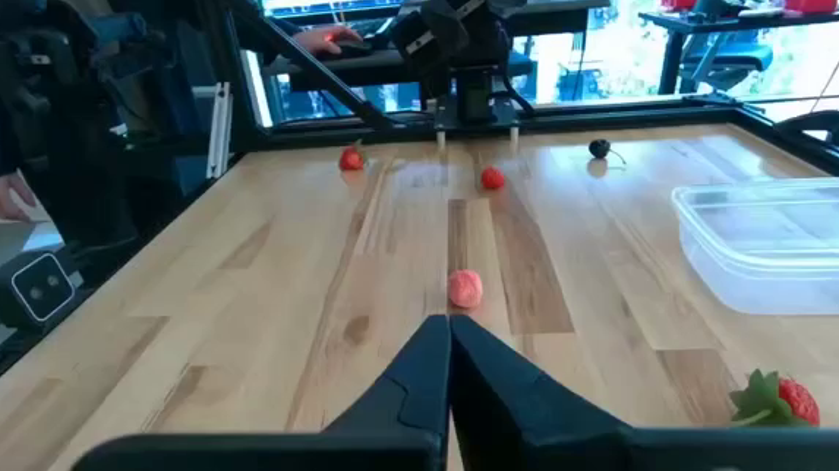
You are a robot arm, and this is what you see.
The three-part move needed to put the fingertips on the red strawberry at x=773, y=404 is 6.8 in to the right, 3.7 in down and 3.8 in forward.
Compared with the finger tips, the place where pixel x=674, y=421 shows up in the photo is lower.
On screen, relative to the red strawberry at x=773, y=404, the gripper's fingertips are higher.
